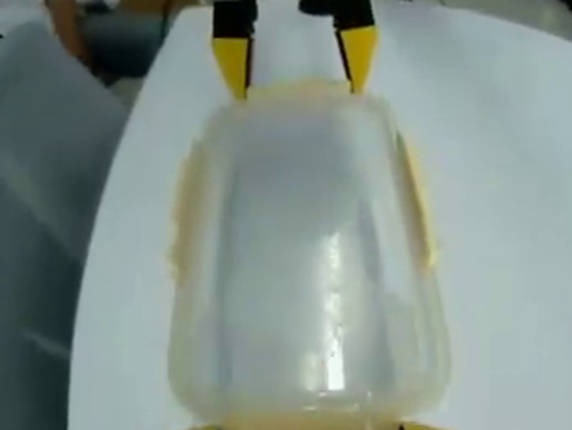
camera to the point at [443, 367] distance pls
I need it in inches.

around 7.6 in

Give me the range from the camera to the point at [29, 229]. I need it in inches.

around 9.4 in

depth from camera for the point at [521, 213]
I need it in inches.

around 10.3 in

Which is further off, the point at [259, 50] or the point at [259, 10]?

the point at [259, 10]

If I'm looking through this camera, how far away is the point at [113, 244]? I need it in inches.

around 10.4 in

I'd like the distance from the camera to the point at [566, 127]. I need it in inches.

around 13.1 in

